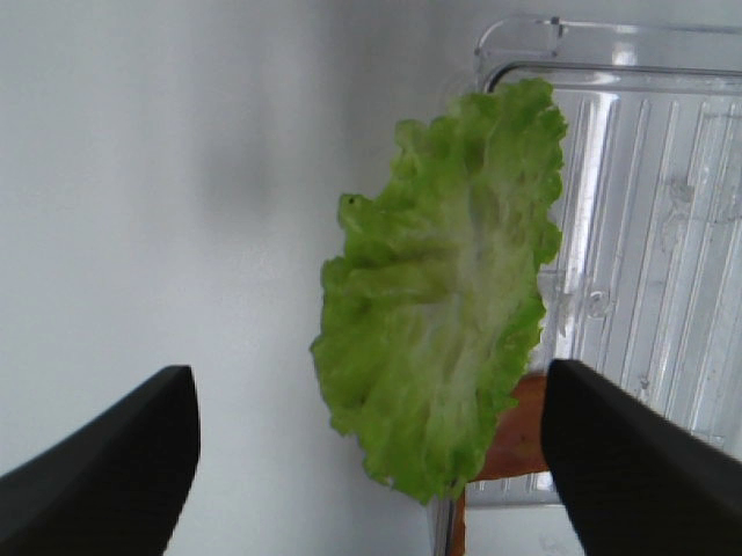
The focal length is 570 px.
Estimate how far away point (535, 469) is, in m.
0.236
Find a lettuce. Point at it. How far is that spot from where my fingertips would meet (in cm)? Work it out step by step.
Where the fingertips would meet: pixel (368, 403), depth ≈ 12.1 cm
Lettuce: pixel (448, 291), depth ≈ 14.7 cm
Forward = object depth - fingertip depth = 14.7 - 12.1 = 2.6 cm
Right of the fingertips ≈ 2.0 cm
Down from the fingertips ≈ -2.2 cm
Total distance = √(forward² + right² + down²) = √(2.6² + 2.0² + (-2.2)²) = 3.9 cm
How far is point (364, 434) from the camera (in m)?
0.135
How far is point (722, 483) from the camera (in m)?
0.074
